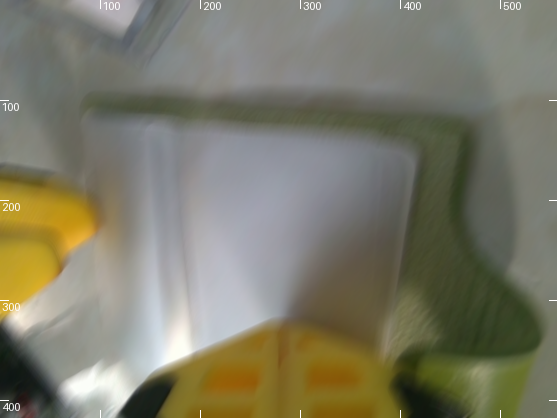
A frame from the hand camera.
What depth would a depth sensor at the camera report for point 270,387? 2.4 in
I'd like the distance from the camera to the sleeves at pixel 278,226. 3.7 in
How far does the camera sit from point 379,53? 2.8 in
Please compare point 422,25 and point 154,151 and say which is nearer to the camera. point 422,25
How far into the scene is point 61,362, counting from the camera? 10.9 in
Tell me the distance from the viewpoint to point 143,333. 6.0 in
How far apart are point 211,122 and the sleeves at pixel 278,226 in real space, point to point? 1.6 in
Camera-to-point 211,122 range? 4.2 in
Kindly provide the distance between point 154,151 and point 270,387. 3.4 in
